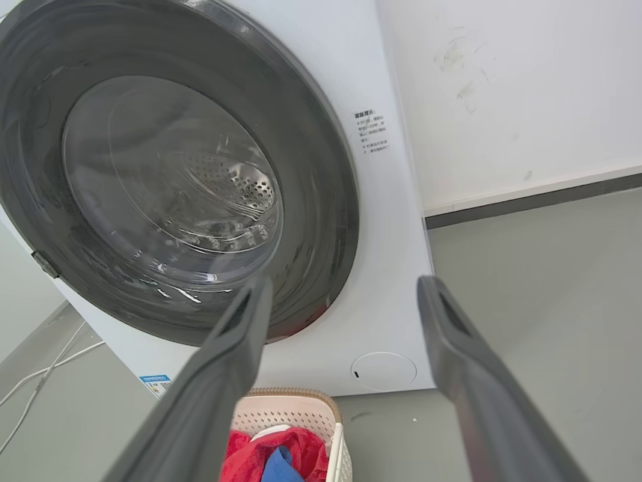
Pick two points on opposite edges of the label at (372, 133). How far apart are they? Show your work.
Real span ≈ 4.5 cm
Endpoints: (367, 109), (376, 151)
Apparent span = √((376 - 367)² + (151 - 109)²) = 43 px
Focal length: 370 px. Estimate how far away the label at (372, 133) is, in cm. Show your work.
Depth = focal length · real span / apparent span = 370 · 4.5 / 43 = 38.7 cm
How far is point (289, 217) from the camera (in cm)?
45.8
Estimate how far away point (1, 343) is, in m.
1.137
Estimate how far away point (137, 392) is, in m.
0.936
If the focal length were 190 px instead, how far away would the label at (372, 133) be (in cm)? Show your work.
Depth = focal length · real span / apparent span = 190 · 4.5 / 43 = 19.9 cm
